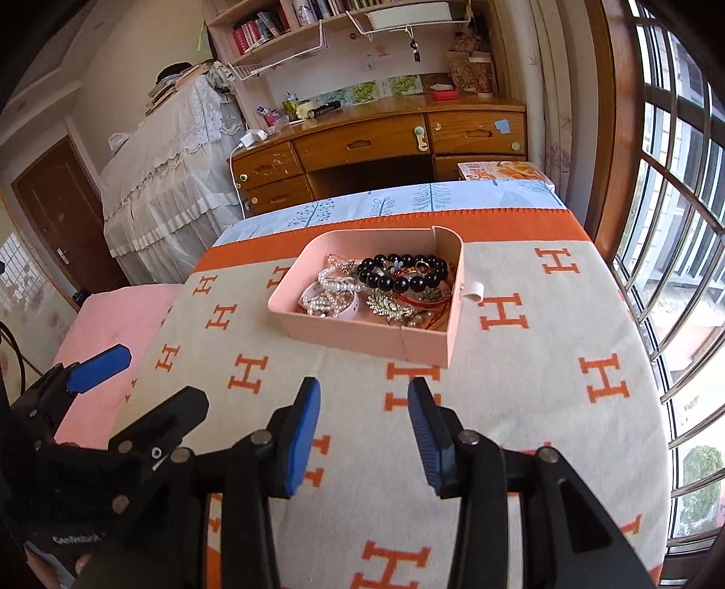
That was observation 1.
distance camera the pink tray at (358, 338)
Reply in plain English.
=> It's about 23.8 cm away.
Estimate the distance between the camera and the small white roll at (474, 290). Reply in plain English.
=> Roughly 23.0 cm from the viewpoint.
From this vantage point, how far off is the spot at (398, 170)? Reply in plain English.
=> Estimated at 100.1 cm.
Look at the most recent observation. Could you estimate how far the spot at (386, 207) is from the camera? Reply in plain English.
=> Looks like 42.5 cm.
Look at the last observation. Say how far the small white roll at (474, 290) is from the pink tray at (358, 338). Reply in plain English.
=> Roughly 11.0 cm in a straight line.
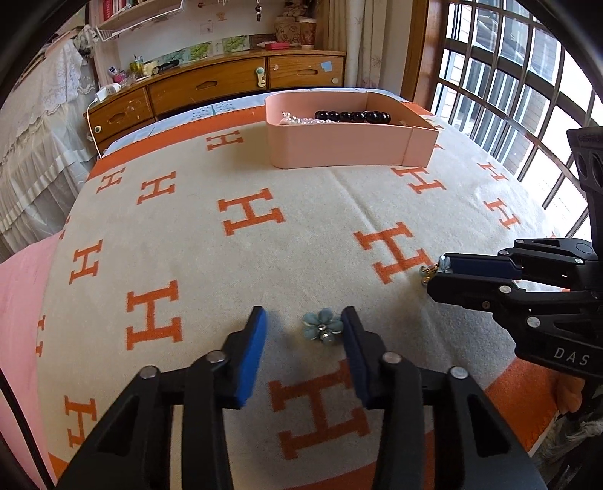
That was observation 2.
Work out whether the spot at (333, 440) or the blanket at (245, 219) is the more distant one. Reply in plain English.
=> The blanket at (245, 219) is deeper.
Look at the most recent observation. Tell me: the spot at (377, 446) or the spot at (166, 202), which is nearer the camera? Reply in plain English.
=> The spot at (377, 446), I think.
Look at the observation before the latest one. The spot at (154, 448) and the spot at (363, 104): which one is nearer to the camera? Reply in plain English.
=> The spot at (154, 448), it seems.
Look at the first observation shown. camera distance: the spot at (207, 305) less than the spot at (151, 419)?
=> no
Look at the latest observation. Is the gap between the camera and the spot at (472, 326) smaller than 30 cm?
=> yes
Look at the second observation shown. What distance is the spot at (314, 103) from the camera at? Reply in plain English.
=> Around 26.8 cm.
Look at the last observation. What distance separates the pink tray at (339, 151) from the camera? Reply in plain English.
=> About 20.5 cm from the camera.
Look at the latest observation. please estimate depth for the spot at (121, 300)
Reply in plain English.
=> Roughly 13.3 cm.
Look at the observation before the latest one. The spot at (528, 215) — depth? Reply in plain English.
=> I'd estimate 32.3 cm.
